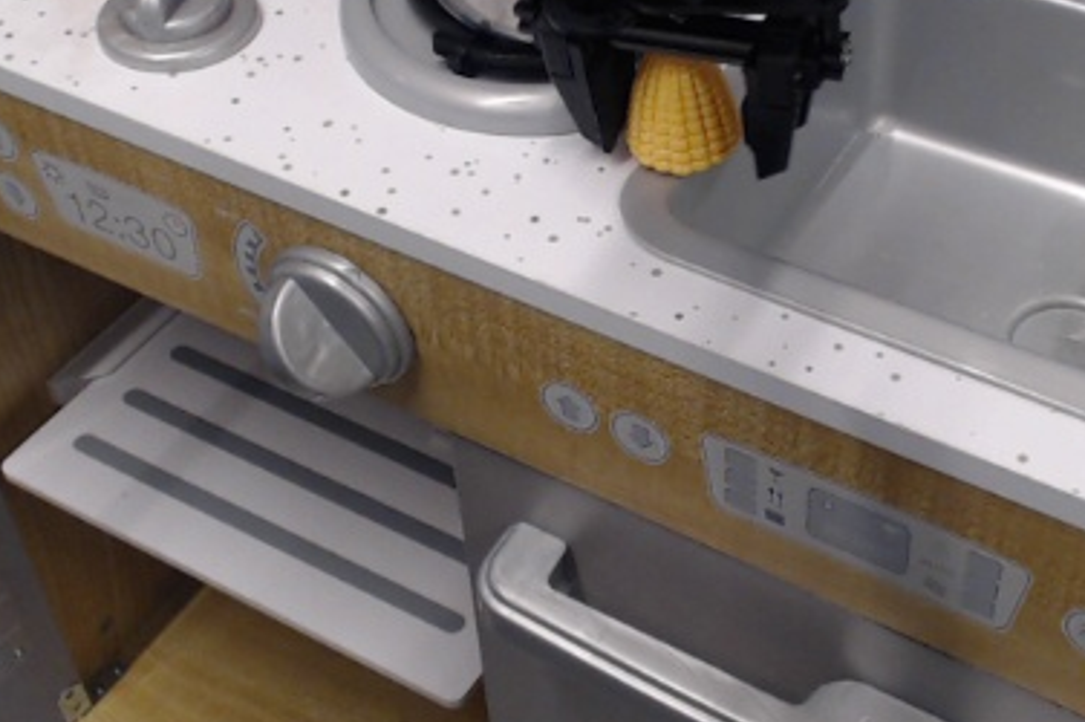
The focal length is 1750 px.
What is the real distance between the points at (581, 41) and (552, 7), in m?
0.013
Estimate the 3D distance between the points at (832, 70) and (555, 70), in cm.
8.4
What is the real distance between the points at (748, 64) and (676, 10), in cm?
2.6
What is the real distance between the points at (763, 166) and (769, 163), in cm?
0.3
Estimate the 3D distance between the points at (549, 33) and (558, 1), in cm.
1.0
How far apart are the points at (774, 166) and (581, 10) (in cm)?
7.3
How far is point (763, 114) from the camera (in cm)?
50.5
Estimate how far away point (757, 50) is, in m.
0.495
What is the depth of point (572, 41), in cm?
50.7
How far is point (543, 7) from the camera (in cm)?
51.0
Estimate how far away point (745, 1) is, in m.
0.482
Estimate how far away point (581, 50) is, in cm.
51.0
